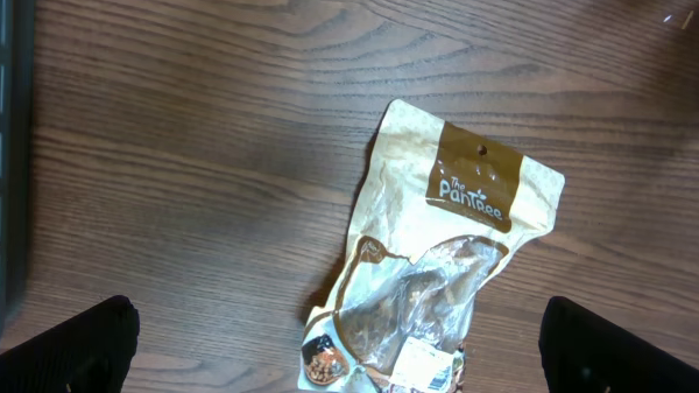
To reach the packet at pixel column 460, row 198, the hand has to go right.
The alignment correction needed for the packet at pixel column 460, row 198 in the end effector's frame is 9.0 cm to the right and 5.5 cm down.
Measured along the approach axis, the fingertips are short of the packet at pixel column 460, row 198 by 16.6 cm.
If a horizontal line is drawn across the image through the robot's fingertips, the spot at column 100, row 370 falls below it.
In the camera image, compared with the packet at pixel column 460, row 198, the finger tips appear lower.
